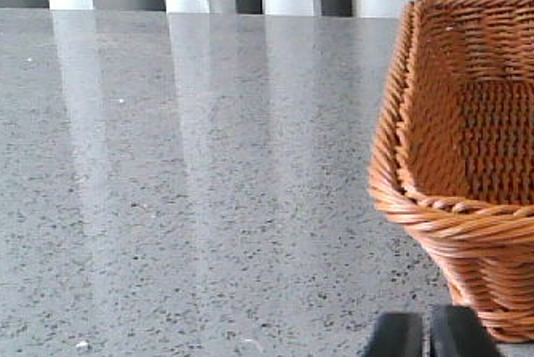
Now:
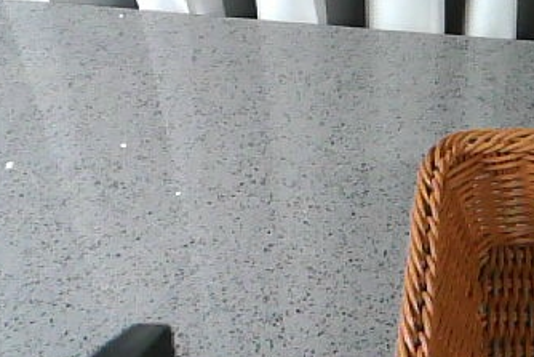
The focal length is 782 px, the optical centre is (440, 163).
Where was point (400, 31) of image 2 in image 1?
[382, 18]
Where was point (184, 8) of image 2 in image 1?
[206, 9]
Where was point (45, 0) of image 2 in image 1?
[88, 8]
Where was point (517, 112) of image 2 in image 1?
hidden
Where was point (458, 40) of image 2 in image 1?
hidden
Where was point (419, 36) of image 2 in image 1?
[397, 16]
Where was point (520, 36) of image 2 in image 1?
hidden
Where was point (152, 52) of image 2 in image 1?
[179, 24]
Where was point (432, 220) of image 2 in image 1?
[413, 22]
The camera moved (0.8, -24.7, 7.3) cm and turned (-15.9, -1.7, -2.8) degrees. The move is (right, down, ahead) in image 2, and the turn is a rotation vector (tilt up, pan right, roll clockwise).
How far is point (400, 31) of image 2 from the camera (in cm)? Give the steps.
Same point in image 1: (382, 18)
Lens distortion: small
With the camera's turn undone = (382, 18) rotated by (15.9, 1.7, 2.8) degrees = (414, -227)
Parallax in y = -227 - 31 = -258 px
Pixels from centre = -227 - 163 = -390 px
Depth = (focal length · move down - pixels from centre · move ahead) / parallax = (782 · (-24.7) - (-390) · 7.3) / (-258) = (-19315.4 - (-2847)) / (-258) = -16468.4 / (-258) = 63.8 cm
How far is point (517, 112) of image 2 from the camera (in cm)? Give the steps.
Same point in image 1: hidden, so can't triangulate
Depth ≈ 54.9 cm
